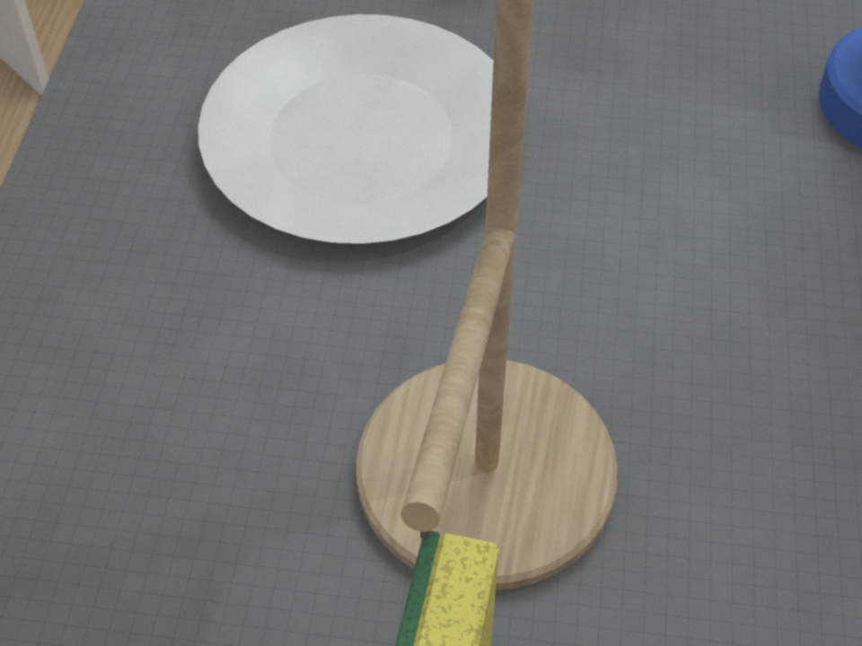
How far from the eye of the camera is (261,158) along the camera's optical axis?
36.17 inches

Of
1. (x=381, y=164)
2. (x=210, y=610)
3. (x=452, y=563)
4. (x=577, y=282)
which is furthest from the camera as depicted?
(x=381, y=164)

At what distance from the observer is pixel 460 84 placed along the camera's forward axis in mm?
957

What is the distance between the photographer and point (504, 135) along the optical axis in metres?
0.543

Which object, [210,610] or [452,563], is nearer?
[452,563]

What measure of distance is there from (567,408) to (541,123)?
0.835 ft

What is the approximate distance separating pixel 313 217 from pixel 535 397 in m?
0.202

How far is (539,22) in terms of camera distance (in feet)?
3.328

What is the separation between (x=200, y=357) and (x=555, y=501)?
9.50 inches

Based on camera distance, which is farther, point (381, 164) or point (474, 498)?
point (381, 164)

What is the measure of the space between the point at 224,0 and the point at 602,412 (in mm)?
466

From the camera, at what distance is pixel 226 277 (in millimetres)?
863

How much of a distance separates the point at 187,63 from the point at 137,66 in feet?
0.120

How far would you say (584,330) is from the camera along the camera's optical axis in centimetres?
83.7

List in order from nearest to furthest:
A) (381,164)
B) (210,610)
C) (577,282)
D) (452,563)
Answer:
(452,563), (210,610), (577,282), (381,164)

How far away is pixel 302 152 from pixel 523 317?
0.206m

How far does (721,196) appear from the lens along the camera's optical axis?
2.972ft

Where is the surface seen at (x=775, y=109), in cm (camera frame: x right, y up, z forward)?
(24.9, 15.4, 95.7)

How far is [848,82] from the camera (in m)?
0.923

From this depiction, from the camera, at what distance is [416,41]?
3.213 feet

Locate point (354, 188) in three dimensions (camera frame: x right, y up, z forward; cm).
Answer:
(-5.3, 9.2, 90.5)

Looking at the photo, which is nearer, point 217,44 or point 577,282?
point 577,282

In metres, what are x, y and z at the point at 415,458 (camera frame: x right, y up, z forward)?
(-0.009, -0.079, 0.764)
